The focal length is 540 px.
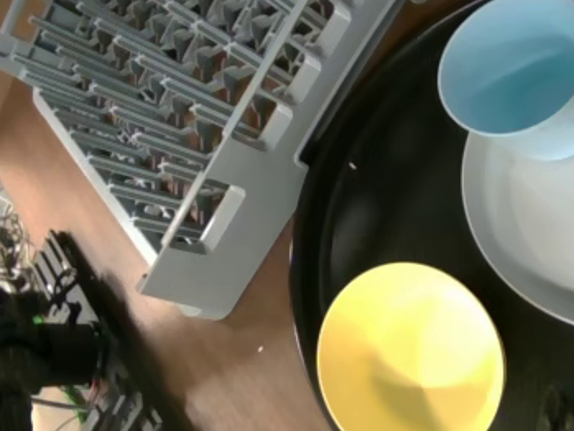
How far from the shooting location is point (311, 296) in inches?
16.57

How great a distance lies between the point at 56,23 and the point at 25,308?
0.39 metres

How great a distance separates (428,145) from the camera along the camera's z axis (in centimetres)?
38.7

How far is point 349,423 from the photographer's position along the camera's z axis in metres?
0.34

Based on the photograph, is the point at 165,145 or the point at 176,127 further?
the point at 176,127

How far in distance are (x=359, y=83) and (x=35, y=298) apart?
0.48m

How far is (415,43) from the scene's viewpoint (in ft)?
1.28

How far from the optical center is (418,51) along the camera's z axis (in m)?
0.39

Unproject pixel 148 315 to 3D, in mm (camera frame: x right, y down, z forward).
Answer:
(-144, 104, 557)

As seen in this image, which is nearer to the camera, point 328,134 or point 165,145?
point 328,134

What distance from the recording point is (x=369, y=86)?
40.7cm

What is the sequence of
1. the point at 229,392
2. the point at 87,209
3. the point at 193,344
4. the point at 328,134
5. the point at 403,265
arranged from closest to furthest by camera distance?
1. the point at 403,265
2. the point at 328,134
3. the point at 229,392
4. the point at 193,344
5. the point at 87,209

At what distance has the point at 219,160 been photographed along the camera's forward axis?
15.09 inches

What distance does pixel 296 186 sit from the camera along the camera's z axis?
17.39 inches

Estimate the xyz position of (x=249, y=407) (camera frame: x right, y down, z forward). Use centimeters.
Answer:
(-3.2, 16.2, 45.2)

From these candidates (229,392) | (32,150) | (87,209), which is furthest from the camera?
(32,150)

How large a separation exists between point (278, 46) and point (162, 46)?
28.2cm

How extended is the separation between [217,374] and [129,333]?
14.1 centimetres

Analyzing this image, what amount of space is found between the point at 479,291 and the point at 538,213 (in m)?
0.06

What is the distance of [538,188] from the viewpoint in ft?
1.09

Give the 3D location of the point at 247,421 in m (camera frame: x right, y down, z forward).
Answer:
(-0.033, 0.174, 0.450)

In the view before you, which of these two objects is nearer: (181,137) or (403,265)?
(403,265)

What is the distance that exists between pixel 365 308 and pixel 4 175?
716mm
